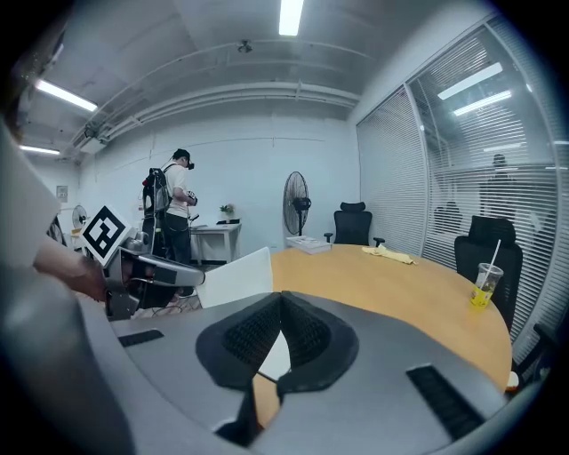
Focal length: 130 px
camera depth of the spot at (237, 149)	2.0 m
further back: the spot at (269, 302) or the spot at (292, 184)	the spot at (292, 184)
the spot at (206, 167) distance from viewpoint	2.0 m
